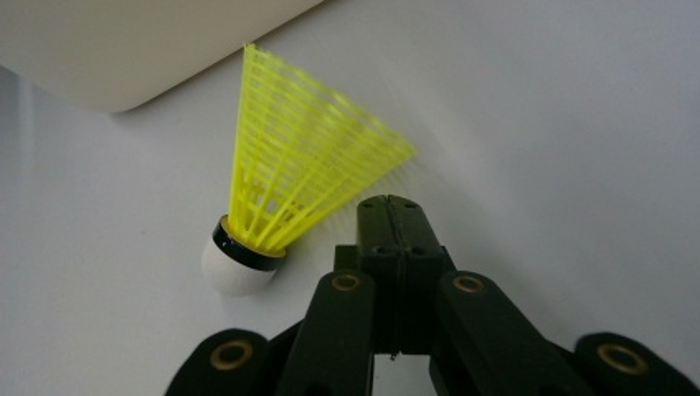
the shuttlecock located at column 301, row 187 or pixel column 50, row 205 in front: shuttlecock located at column 301, row 187
line length pixel column 458, row 43 to pixel column 312, row 216 (meters): 0.10
measured depth of pixel column 515, row 155 (meters): 0.13
camera range to pixel column 58, row 311 (meters): 0.16
viewer distance to pixel column 312, row 216 (meters): 0.14
